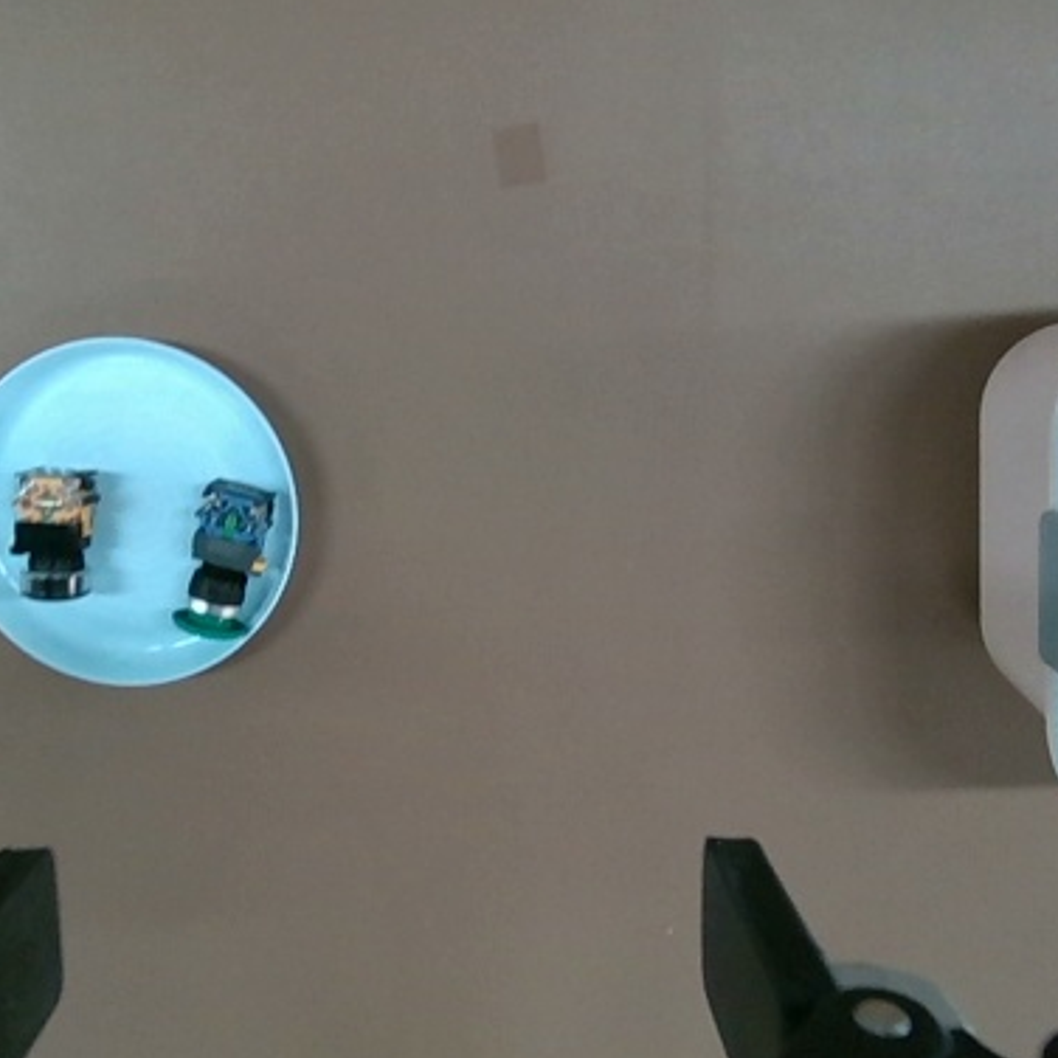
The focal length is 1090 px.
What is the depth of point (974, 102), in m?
0.539
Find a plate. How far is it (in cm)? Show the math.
Position in the image: (139, 412)
Opposite edges: (122, 339), (122, 685)
Span in the image = 685 - 339 = 346 px
Physical span ≈ 18.4 cm
Depth = focal length * physical span / span in the image = 1090 * 18.4 / 346 = 58.0 cm
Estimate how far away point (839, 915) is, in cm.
60.9
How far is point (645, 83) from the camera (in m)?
0.543
